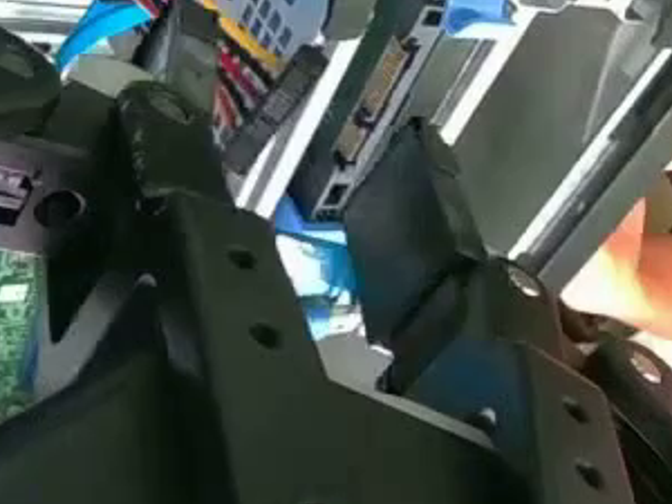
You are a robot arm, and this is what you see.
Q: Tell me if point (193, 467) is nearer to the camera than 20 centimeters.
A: yes
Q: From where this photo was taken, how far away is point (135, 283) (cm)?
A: The depth is 9.5 centimeters.
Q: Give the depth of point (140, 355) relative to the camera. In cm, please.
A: The camera is 8.1 centimeters from point (140, 355).
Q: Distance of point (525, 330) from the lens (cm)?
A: That's 11.7 centimeters.
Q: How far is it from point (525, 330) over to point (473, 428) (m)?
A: ~0.022 meters
